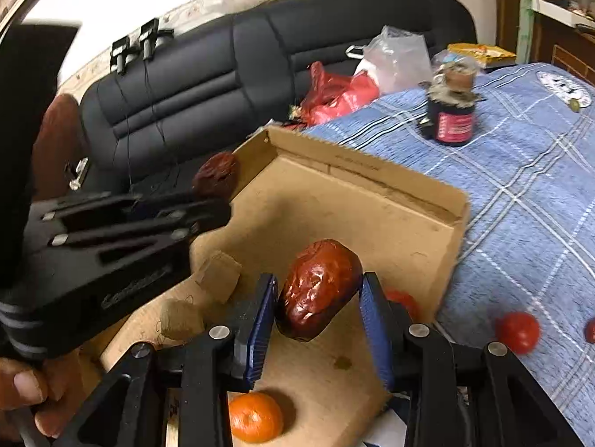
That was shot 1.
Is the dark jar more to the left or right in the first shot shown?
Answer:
right
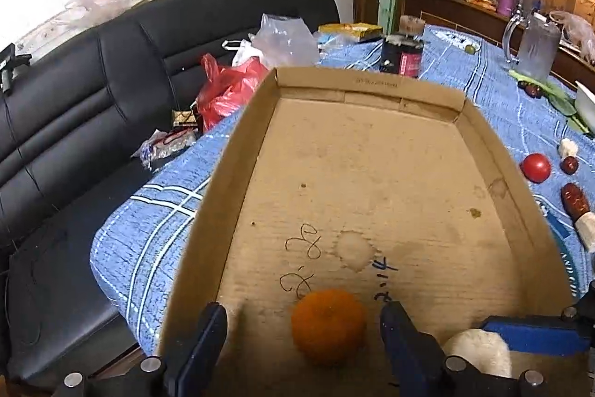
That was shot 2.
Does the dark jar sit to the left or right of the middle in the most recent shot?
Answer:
right
